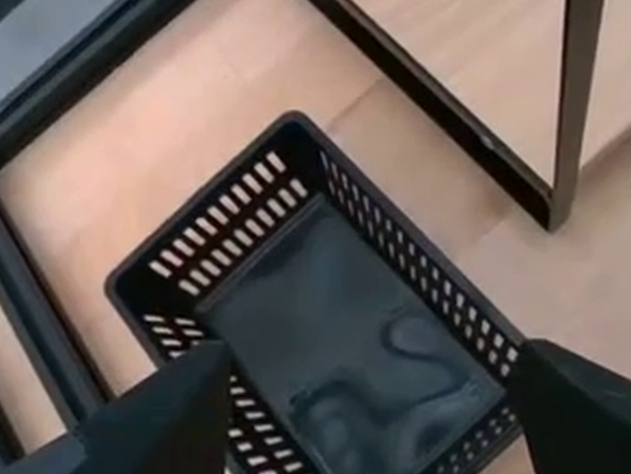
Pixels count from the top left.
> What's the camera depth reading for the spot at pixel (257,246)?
337 millimeters.
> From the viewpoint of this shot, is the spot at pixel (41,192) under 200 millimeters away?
No.
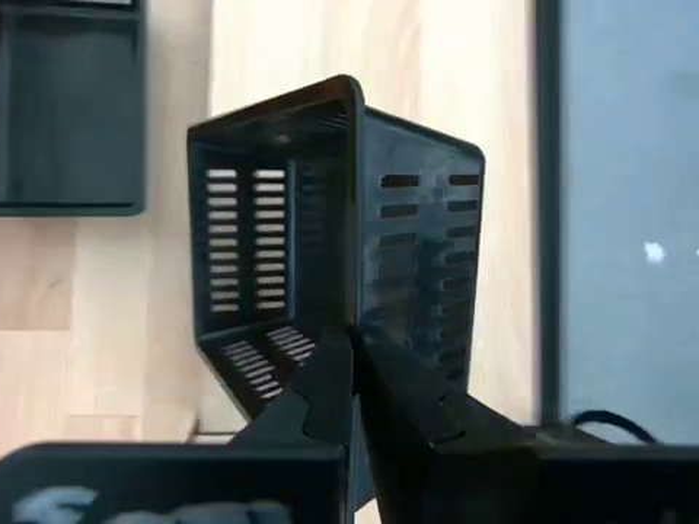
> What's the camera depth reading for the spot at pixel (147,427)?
271 millimeters.
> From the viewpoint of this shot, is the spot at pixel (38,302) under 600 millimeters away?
Yes.
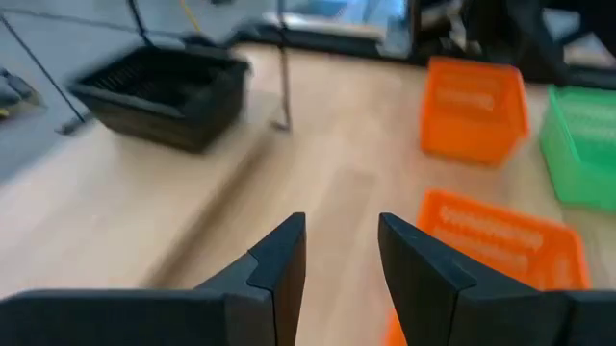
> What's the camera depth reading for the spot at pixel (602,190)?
307 millimeters.
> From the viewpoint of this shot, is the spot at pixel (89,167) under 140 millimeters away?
No.
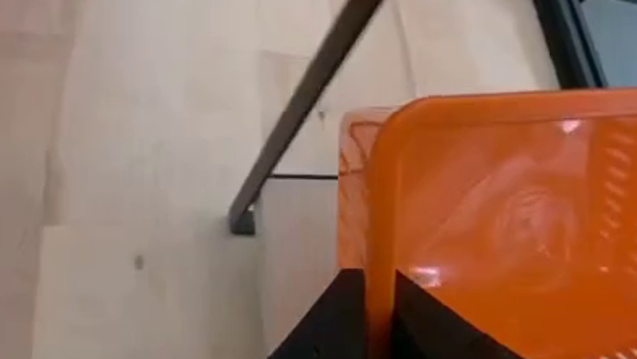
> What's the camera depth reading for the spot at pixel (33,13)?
228 millimeters.
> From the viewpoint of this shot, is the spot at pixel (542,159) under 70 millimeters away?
No.
